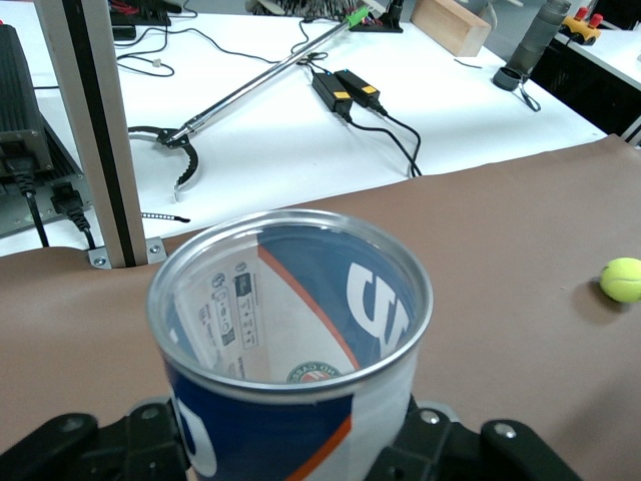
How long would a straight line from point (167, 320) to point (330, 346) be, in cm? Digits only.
7.3
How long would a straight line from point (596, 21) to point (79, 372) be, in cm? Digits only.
201.2
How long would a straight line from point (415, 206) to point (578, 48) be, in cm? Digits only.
140.1
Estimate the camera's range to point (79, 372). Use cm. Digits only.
35.4
